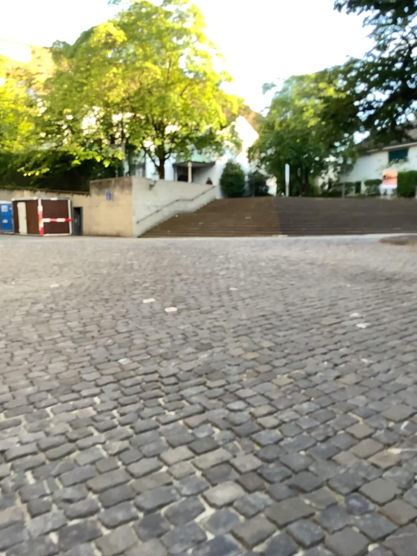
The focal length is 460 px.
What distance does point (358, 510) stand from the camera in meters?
1.91

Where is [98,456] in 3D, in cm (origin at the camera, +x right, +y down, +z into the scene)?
(-56, 94, 232)

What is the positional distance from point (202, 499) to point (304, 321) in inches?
114

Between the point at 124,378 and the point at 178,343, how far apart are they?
32.5 inches

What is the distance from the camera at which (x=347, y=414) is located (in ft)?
8.98

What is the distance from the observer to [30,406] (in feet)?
9.55

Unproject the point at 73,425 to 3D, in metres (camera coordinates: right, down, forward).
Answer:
(-0.78, 0.89, 2.65)

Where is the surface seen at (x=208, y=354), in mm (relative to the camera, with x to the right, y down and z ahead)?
(7, 688, 3820)

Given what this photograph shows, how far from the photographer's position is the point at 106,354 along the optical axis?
3832 mm

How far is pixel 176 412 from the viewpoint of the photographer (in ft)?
9.21

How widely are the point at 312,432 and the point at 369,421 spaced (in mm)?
359

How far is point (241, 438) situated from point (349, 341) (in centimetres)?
187

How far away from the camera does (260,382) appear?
3229mm

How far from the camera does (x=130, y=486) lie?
2.08 metres

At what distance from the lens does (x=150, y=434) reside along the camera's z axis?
8.37 feet

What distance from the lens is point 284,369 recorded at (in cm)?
345

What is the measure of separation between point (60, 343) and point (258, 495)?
2623mm
